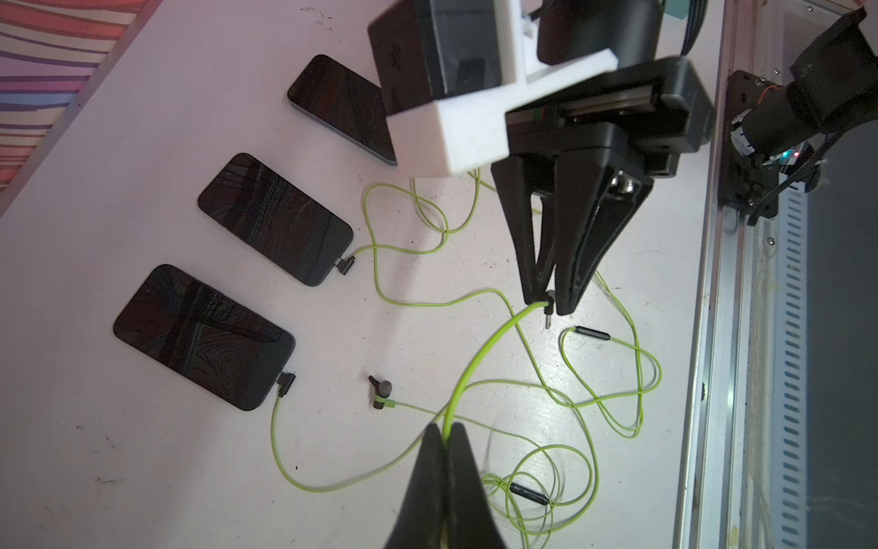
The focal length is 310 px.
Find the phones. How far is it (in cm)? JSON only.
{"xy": [278, 219], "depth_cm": 31.3}
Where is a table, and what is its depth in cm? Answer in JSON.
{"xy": [143, 452], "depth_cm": 26.1}
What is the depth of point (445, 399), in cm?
29.5
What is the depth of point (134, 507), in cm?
25.2
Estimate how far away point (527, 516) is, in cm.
27.8
